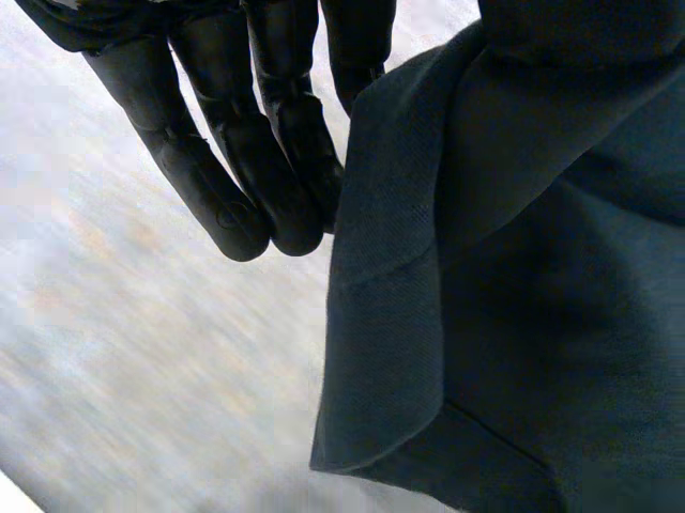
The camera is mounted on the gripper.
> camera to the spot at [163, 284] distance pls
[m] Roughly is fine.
Approx. 0.58 m.
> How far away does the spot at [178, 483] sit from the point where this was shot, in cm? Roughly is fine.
Approx. 57 cm.
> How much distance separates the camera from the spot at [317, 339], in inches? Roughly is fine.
Approx. 24 in.
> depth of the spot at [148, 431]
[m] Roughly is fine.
Approx. 0.57 m.
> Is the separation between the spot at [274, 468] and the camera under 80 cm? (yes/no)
Yes.
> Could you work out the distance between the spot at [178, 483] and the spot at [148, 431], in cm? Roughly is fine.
Approx. 8 cm.
